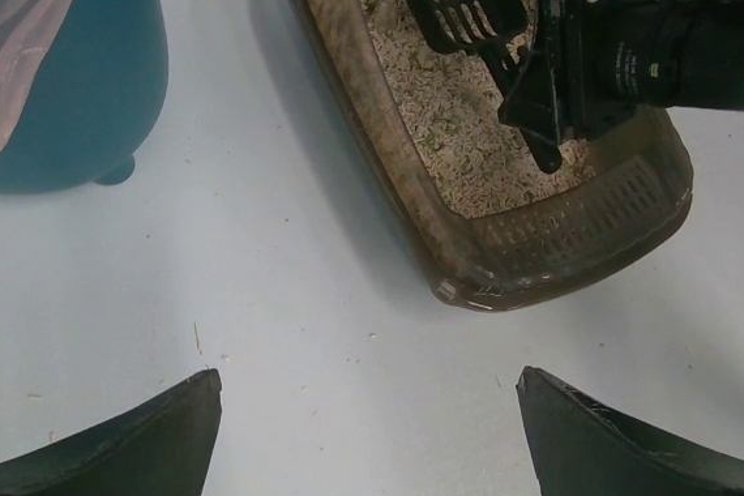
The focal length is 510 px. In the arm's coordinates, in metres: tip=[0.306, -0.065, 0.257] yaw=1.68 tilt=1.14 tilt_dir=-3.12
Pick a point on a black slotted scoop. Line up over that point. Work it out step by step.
Black slotted scoop: pixel (478, 21)
Going straight down, the gripper lands at: (315, 415)
Error right in the picture ≈ 0.107 m
Error up in the picture ≈ 0.281 m
Picture right, in the arm's axes = (cos(yaw), sin(yaw)) = (cos(1.68), sin(1.68)) = (-0.109, 0.994)
Picture up, in the arm's axes = (-sin(yaw), cos(yaw)) = (-0.994, -0.109)
Move = error right × picture right + error up × picture up = 0.107 × (-0.109, 0.994) + 0.281 × (-0.994, -0.109) = (-0.291, 0.076) m
Target = tip + move = (0.306, -0.065) + (-0.291, 0.076) = (0.015, 0.011) m
Distance to move = √((-0.291)² + 0.076²) = 0.301 m
Lined up before the move (within 0.02 m)? 0.301 ≥ 0.02, so no
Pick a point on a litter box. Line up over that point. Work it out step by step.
Litter box: pixel (526, 255)
Going straight down, the gripper lands at: (315, 415)
Error right in the picture ≈ 0.144 m
Error up in the picture ≈ 0.108 m
Picture right, in the arm's axes = (cos(yaw), sin(yaw)) = (cos(1.68), sin(1.68)) = (-0.109, 0.994)
Picture up, in the arm's axes = (-sin(yaw), cos(yaw)) = (-0.994, -0.109)
Move = error right × picture right + error up × picture up = 0.144 × (-0.109, 0.994) + 0.108 × (-0.994, -0.109) = (-0.123, 0.131) m
Target = tip + move = (0.306, -0.065) + (-0.123, 0.131) = (0.183, 0.066) m
Distance to move = √((-0.123)² + 0.131²) = 0.180 m
Lined up before the move (within 0.02 m)? 0.180 ≥ 0.02, so no
